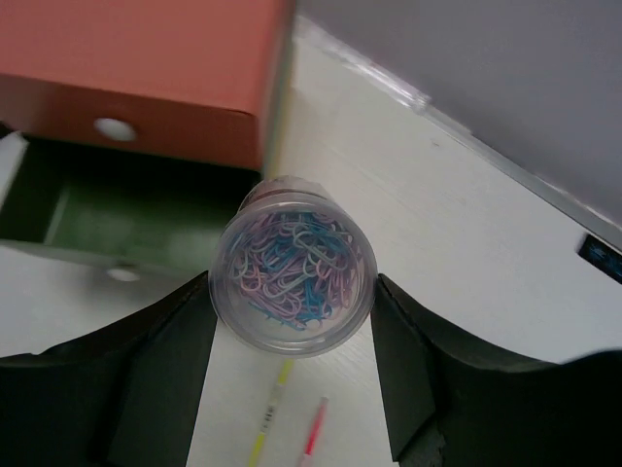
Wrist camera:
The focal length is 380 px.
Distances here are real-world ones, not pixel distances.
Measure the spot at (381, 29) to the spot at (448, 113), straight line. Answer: 5.4in
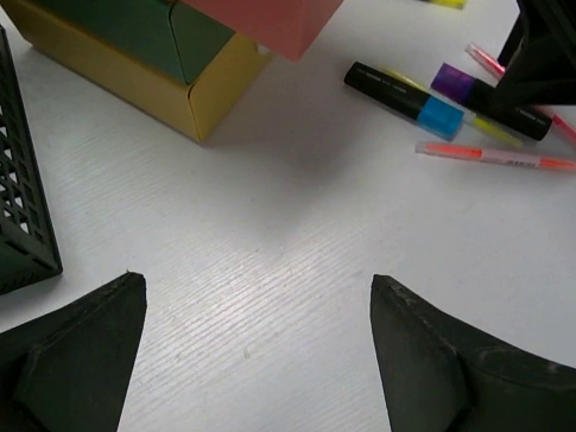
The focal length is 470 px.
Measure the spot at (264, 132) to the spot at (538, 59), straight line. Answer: 8.2in
